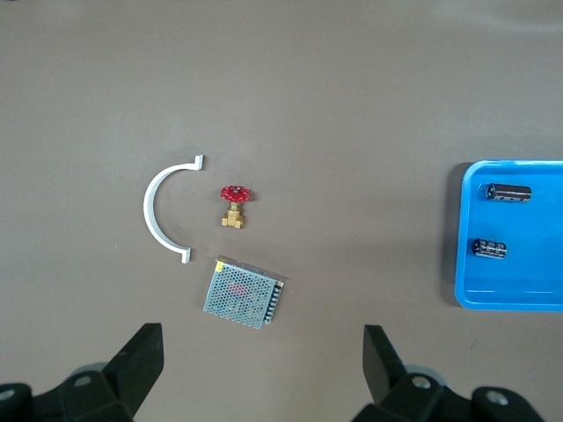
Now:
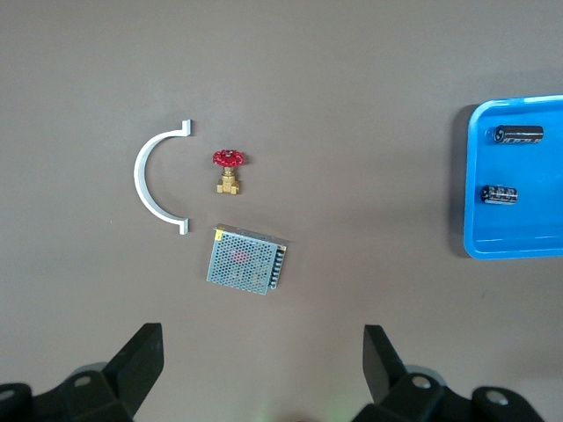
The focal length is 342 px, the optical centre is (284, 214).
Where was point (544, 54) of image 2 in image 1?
[531, 123]
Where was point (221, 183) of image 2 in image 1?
[226, 216]
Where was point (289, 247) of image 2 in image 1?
[287, 283]
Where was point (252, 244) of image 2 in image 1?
[250, 278]
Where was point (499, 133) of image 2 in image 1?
[490, 190]
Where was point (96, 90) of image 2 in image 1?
[117, 121]
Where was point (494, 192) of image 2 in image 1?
[485, 245]
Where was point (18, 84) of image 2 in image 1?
[46, 110]
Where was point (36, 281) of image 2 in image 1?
[33, 298]
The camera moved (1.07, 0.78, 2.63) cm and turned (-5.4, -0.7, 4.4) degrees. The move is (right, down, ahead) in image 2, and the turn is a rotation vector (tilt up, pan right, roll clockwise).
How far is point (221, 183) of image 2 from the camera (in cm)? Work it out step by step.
In image 1: (226, 216)
Lens distortion: small
Without the rotation = (226, 216) rotated by (5.4, 0.7, -4.4) degrees = (229, 188)
Shift in x = 229 - 221 = 8 px, too small to triangulate
Estimated depth ≈ 58.6 cm
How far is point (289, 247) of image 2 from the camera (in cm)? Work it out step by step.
In image 1: (287, 283)
Lens distortion: small
Without the rotation = (287, 283) rotated by (5.4, 0.7, -4.4) degrees = (295, 249)
Shift in x = 295 - 289 = 6 px, too small to triangulate
Estimated depth ≈ 62.5 cm
